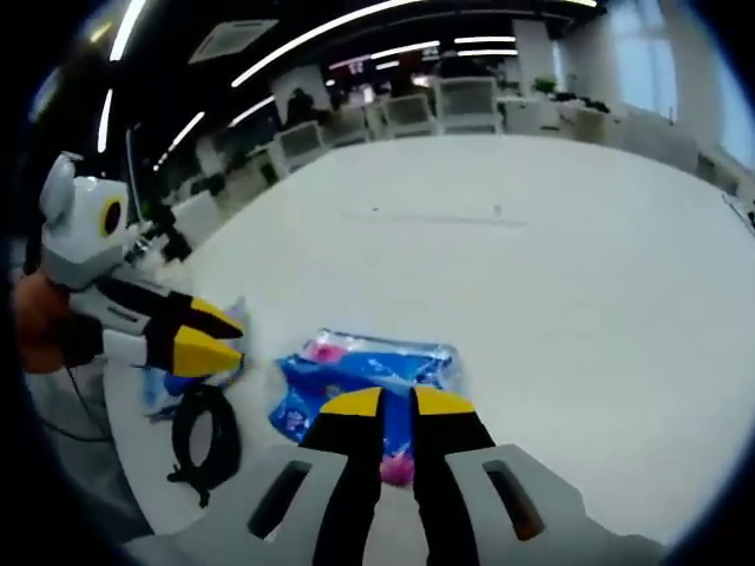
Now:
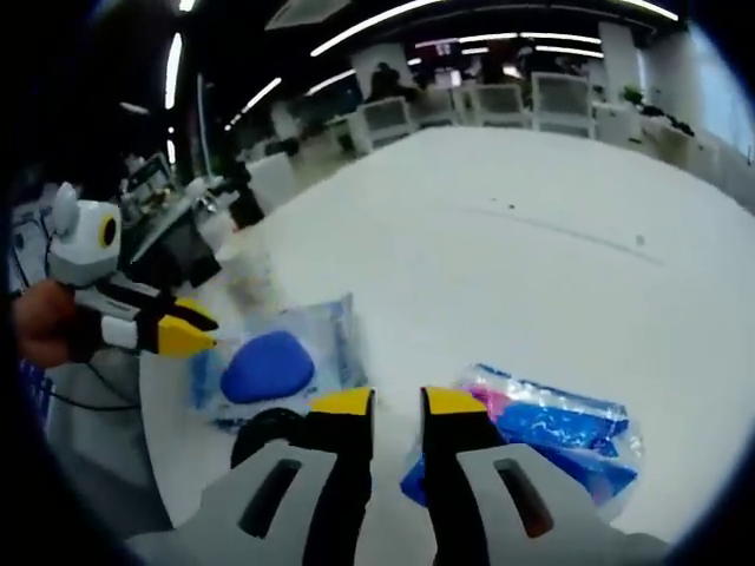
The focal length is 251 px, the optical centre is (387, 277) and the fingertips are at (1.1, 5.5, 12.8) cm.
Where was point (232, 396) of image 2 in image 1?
[172, 391]
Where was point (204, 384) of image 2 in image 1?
[152, 387]
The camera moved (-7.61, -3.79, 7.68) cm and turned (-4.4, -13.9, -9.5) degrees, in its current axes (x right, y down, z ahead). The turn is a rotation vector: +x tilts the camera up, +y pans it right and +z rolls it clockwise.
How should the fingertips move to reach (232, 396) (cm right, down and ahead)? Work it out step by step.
In image 1: (172, 391)
Lens distortion: large, but it mostly cancels out here
Corrected for the turn = (172, 391) rotated by (4.4, 13.9, 9.5) degrees = (253, 327)
Disparity in y = 327 - 396 = -69 px
Pixels from centre = 327 - 277 = 50 px
Depth = (focal length × move down - pixels from centre × move ahead) / disparity = (251 × (-3.79) - 50 × 7.68) / (-69) = (-951.29 - 384) / (-69) = -1335.29 / (-69) = 19.4 cm
Right of the camera ≈ -15.5 cm
Down from the camera ≈ 11.9 cm
From the fingertips = (right, down, depth) - fingertips = (-15.5, 11.9, 19.4) - (1.1, 5.5, 12.8) = (-16.6, 6.4, 6.6) cm
Between the fingers? no
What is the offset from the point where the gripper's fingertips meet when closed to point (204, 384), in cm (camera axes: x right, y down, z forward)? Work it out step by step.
In image 1: (152, 387)
Lens distortion: large, but it mostly cancels out here
Corrected for the turn = (152, 387) rotated by (4.4, 13.9, 9.5) degrees = (240, 321)
Disparity in y = 321 - 384 = -63 px
Pixels from centre = 321 - 277 = 44 px
Depth = (focal length × move down - pixels from centre × move ahead) / disparity = (251 × (-3.79) - 44 × 7.68) / (-63) = (-951.29 - 337.92) / (-63) = -1289.21 / (-63) = 20.5 cm
Right of the camera ≈ -20.5 cm
Down from the camera ≈ 12.1 cm
From the fingertips = (right, down, depth) - fingertips = (-20.5, 12.1, 20.5) - (1.1, 5.5, 12.8) = (-21.6, 6.6, 7.7) cm
Between the fingers? no
